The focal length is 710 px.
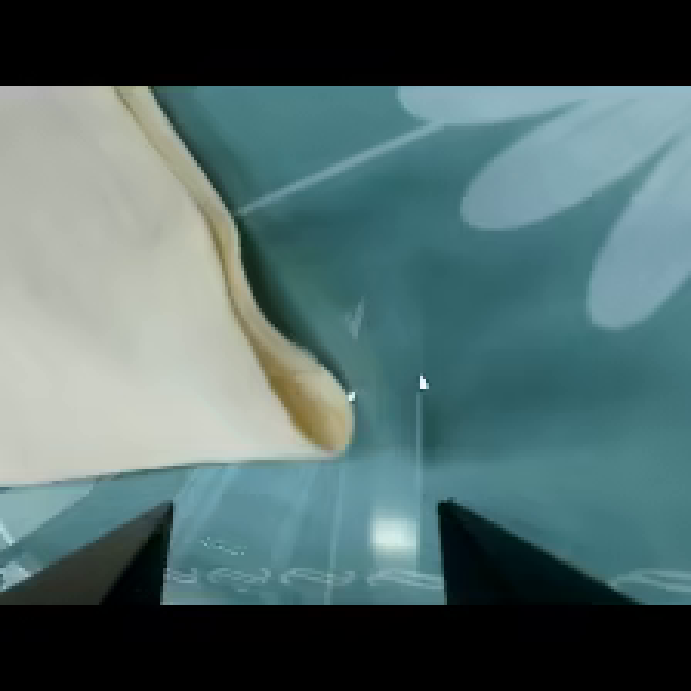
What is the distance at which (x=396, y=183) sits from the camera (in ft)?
0.455

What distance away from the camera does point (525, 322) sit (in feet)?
0.488

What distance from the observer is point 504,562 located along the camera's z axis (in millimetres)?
153

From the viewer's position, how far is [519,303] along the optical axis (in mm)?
146

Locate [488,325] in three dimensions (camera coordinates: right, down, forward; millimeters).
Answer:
(41, -13, 153)

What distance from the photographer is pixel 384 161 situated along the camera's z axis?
0.137 meters

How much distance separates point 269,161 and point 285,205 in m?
0.010

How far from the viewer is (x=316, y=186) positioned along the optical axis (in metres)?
0.146

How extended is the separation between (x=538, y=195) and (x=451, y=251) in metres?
0.021

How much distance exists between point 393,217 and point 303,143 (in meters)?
0.023

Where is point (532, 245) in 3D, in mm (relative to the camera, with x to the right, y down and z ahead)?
(45, -27, 136)

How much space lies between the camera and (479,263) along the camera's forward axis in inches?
5.66

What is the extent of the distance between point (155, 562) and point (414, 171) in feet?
0.365

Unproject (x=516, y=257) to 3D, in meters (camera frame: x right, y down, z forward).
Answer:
(0.043, -0.025, 0.139)

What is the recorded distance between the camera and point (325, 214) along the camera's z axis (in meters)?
0.150

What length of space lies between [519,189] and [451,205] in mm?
13

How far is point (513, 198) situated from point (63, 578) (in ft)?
0.373

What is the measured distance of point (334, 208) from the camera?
0.485 feet
